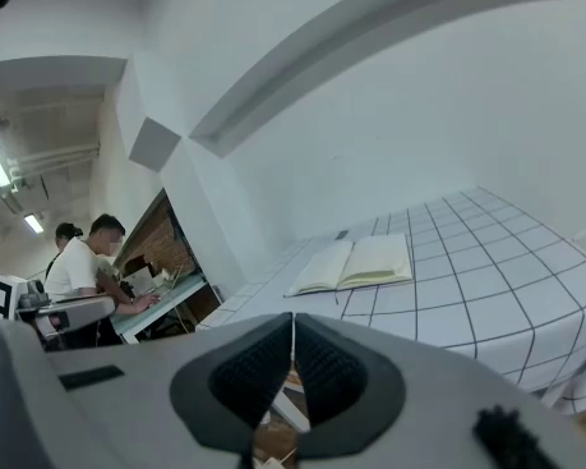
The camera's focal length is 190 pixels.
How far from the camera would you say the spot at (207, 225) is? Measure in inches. 36.1
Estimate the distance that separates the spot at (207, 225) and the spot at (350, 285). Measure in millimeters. 784
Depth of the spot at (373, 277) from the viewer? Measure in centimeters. 34.3
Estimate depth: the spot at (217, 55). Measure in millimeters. 553
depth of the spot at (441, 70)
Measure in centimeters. 39.5
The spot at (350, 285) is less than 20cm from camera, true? No.
